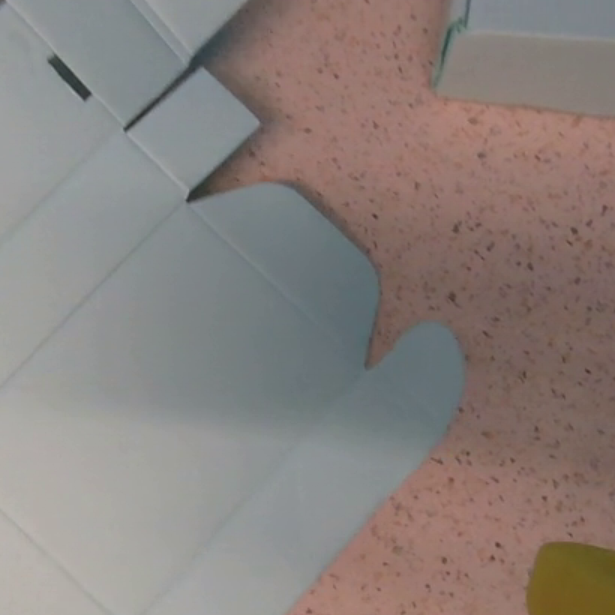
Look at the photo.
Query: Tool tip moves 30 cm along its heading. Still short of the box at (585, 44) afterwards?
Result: No.
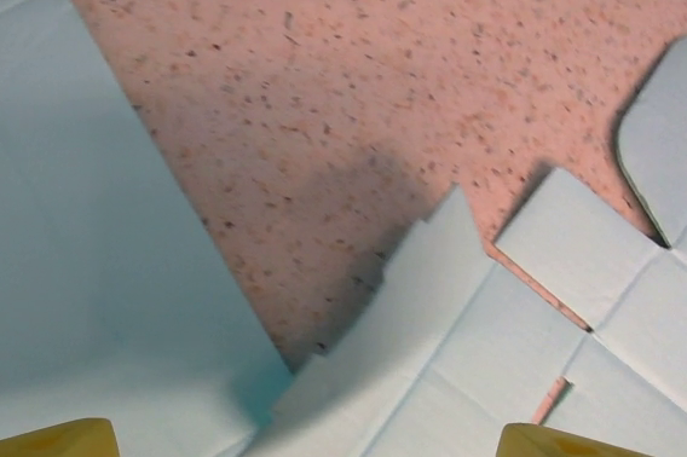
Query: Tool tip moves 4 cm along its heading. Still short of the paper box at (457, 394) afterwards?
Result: Yes.
